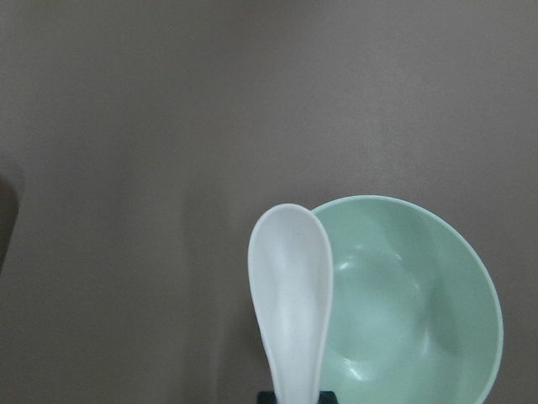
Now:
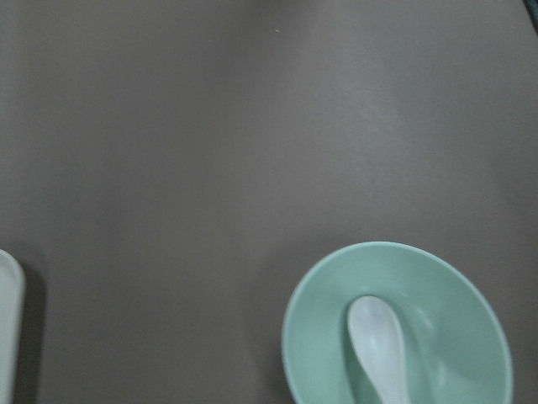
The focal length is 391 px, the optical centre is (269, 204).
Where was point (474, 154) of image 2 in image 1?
[491, 130]
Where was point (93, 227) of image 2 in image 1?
[78, 149]
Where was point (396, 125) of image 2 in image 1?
[413, 90]
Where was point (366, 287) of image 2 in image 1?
[358, 246]
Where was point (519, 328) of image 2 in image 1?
[514, 313]
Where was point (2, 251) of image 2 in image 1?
out of view
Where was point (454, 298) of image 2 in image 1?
[451, 266]
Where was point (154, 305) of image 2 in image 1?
[130, 236]
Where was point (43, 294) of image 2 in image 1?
[14, 209]
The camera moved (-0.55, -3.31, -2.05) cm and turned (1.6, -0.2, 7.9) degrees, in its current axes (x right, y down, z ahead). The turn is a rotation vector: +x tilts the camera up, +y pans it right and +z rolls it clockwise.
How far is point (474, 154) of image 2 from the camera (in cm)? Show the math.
Same point in image 1: (491, 130)
Lens distortion: small
Without the rotation = (491, 130) rotated by (-1.6, 0.2, -7.9) degrees = (480, 111)
Parallax in y = 111 − 154 = -43 px
Pixels from centre = 111 − 204 = -93 px
Depth = (focal length × move down − pixels from centre × move ahead) / parallax = (391 × (-3.31) − (-93) × (-2.05)) / (-43) = (-1294.21 − 190.65) / (-43) = -1484.86 / (-43) = 34.5 cm
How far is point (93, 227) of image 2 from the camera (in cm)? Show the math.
Same point in image 1: (78, 149)
Lens distortion: small
Without the rotation = (78, 149) rotated by (-1.6, 0.2, -7.9) degrees = (75, 187)
Parallax in y = 187 − 227 = -40 px
Pixels from centre = 187 − 204 = -17 px
Depth = (focal length × move down − pixels from centre × move ahead) / parallax = (391 × (-3.31) − (-17) × (-2.05)) / (-40) = (-1294.21 − 34.85) / (-40) = -1329.06 / (-40) = 33.2 cm
